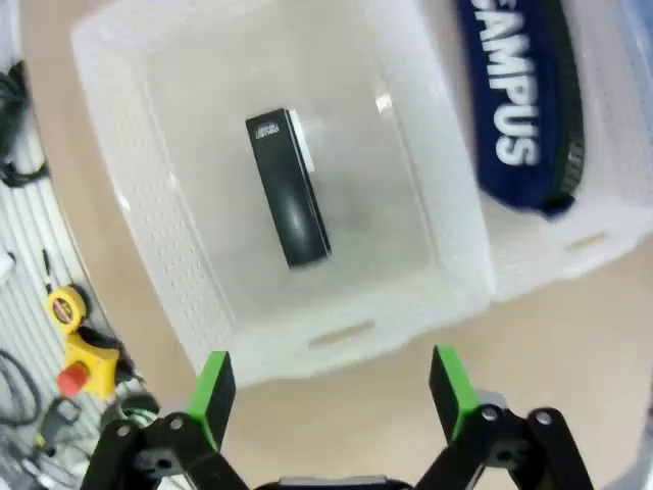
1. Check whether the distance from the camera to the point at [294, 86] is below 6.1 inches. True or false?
False
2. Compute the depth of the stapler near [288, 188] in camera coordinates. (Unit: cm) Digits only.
24.8
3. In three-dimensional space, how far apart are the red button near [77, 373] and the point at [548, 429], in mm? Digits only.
515
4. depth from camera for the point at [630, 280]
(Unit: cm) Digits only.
31.6
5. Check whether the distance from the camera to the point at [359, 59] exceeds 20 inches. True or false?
False
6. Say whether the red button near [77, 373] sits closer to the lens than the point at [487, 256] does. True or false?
False
